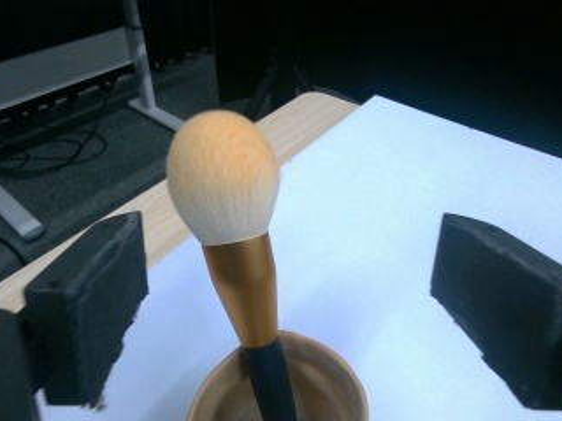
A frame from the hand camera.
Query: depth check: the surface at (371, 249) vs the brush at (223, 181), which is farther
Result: surface at (371, 249)
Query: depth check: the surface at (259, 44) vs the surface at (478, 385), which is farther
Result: surface at (259, 44)
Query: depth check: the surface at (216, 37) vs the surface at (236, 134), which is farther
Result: surface at (216, 37)
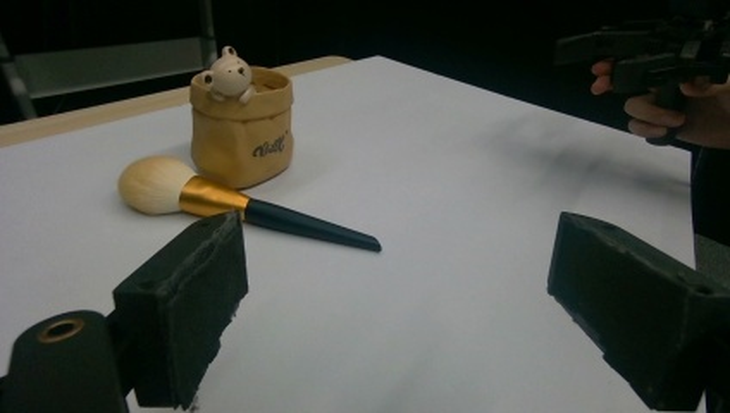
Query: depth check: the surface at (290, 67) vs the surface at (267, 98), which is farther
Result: surface at (290, 67)
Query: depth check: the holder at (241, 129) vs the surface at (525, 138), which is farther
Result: surface at (525, 138)
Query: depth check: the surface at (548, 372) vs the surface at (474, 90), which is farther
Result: surface at (474, 90)
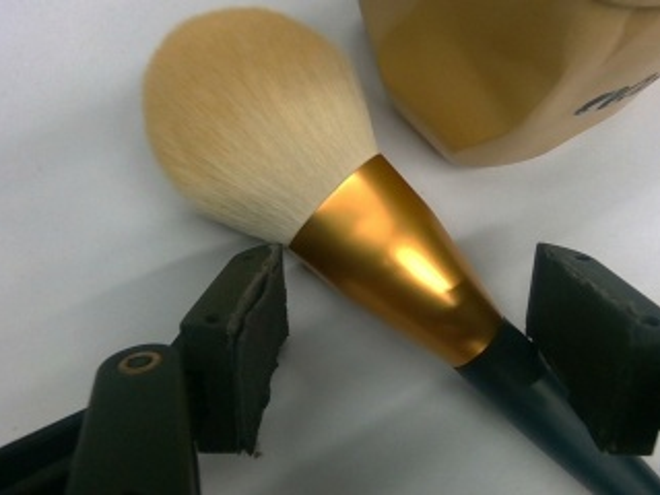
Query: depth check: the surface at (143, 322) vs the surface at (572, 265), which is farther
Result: surface at (143, 322)
